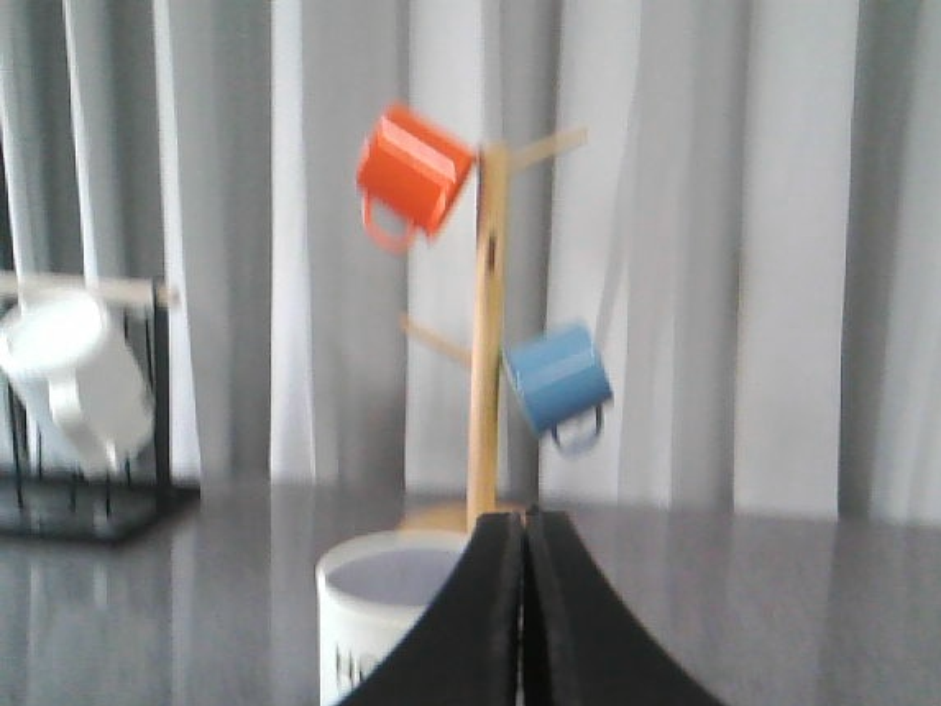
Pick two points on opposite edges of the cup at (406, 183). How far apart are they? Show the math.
Actual span ≈ 7.3 cm
Opposite edges: (360, 157), (450, 209)
Apparent span = sqrt((450 - 360)^2 + (209 - 157)^2) = 104 px
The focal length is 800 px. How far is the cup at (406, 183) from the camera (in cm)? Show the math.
Distance from the camera = focal length * actual span / apparent span = 800 * 7.3 / 104 = 56.2 cm
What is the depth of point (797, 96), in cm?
68.5
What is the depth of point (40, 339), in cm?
58.9
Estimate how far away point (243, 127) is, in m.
0.80
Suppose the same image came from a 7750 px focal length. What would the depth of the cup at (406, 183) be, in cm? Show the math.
Distance from the camera = focal length * actual span / apparent span = 7750 * 7.3 / 104 = 544.0 cm
